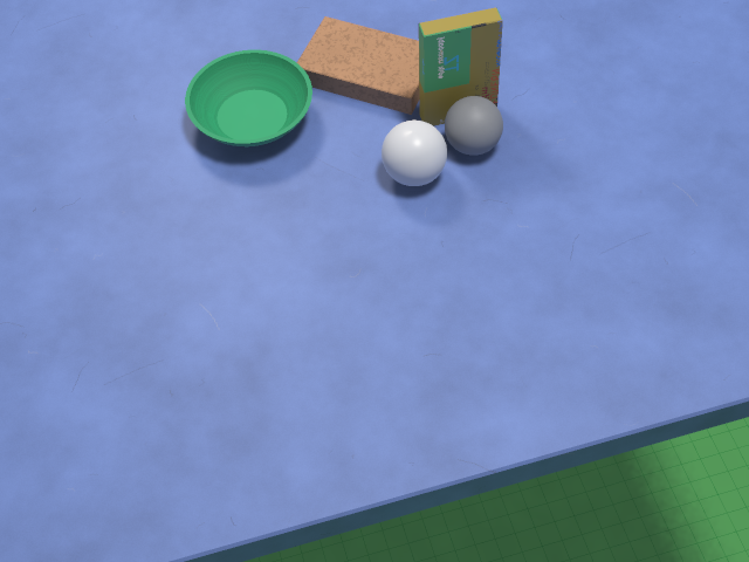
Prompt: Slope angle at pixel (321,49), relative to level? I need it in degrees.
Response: approximately 0°

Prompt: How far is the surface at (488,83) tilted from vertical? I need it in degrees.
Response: approximately 0°

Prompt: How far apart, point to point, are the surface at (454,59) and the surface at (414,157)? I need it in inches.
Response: approximately 3.4 inches

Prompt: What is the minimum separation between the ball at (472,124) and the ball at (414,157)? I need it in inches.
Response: approximately 0.3 inches

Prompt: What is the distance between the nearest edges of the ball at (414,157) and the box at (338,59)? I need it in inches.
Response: approximately 1.5 inches

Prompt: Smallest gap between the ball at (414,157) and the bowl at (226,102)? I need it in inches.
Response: approximately 2.8 inches

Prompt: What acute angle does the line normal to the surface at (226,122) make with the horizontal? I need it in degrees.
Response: approximately 90°

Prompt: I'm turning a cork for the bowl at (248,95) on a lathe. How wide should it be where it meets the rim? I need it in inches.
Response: approximately 3.8 inches

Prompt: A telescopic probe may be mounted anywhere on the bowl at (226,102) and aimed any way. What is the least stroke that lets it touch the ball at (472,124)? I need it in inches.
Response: approximately 4.3 inches

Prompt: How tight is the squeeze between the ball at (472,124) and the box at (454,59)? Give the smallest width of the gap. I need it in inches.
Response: approximately 0.2 inches

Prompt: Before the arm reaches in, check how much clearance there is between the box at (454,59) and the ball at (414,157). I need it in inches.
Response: approximately 0.9 inches

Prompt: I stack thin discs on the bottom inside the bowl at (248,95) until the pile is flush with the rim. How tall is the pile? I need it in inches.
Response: approximately 0.9 inches

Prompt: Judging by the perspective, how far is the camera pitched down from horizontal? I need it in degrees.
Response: approximately 55°

